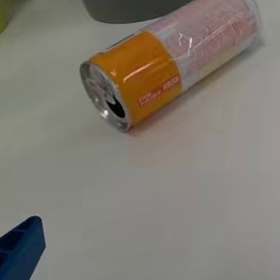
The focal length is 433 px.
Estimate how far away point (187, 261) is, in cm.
19.5
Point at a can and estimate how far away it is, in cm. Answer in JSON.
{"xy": [174, 58], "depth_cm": 27.8}
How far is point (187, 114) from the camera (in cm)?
29.1
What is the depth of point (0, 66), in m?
0.43
